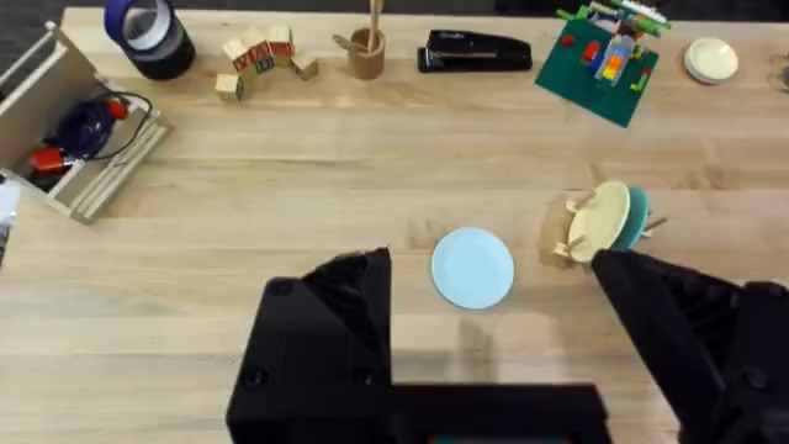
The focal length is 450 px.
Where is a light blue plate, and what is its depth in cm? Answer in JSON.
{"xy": [472, 265], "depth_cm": 62.9}
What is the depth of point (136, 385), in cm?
57.0
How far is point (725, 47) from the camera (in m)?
0.739
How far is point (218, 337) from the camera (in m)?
0.591
